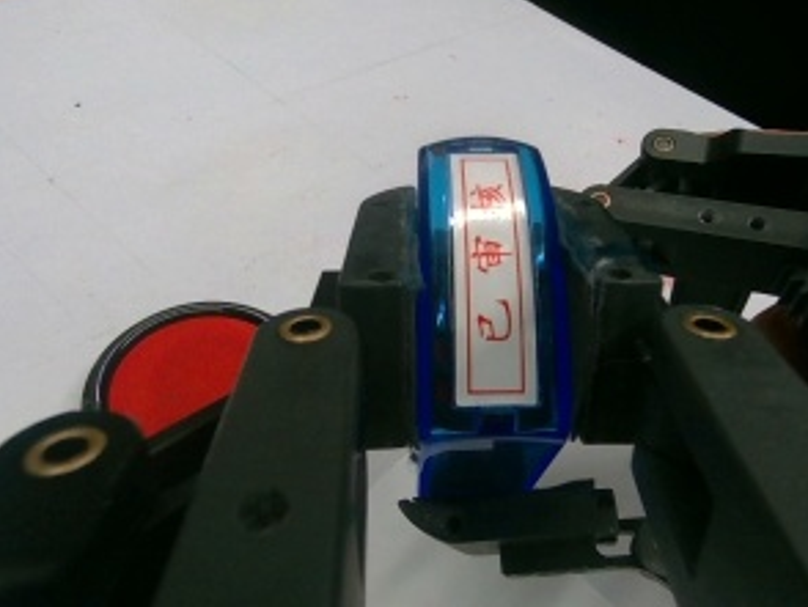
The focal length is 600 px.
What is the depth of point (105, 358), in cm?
18.3
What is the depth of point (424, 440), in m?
0.089
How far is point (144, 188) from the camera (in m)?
0.254
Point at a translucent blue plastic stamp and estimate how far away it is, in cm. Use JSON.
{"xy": [490, 306], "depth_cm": 9.1}
